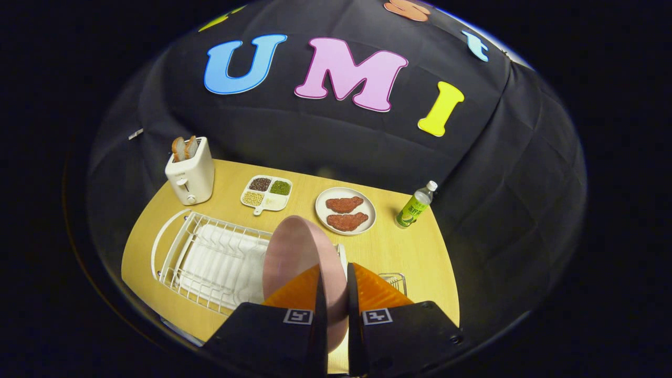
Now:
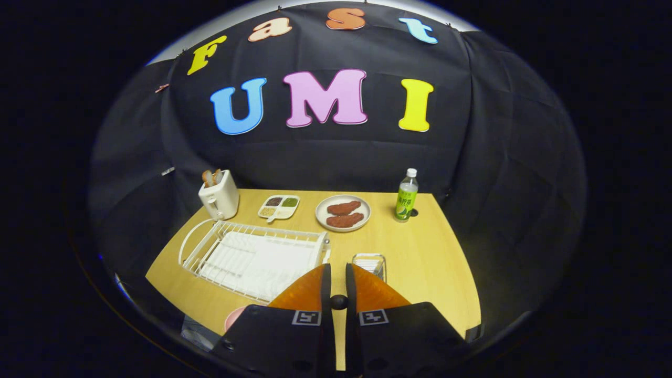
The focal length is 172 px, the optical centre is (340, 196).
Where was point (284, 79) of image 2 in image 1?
[311, 41]
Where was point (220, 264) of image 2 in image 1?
[200, 272]
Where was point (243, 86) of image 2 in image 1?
[255, 40]
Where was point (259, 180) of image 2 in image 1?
[241, 151]
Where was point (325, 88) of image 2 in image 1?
[357, 63]
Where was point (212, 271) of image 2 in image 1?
[194, 281]
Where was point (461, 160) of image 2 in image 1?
[457, 170]
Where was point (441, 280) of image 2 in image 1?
[435, 290]
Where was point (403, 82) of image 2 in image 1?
[439, 83]
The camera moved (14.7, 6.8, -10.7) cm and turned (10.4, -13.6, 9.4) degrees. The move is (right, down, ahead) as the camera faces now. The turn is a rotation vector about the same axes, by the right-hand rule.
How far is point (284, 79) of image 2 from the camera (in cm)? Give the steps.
In image 1: (311, 41)
Lens distortion: too large to triangulate
Estimated depth ≈ 54.5 cm
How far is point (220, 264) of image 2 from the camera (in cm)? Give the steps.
In image 1: (200, 272)
Lens distortion: too large to triangulate
Estimated depth ≈ 40.1 cm
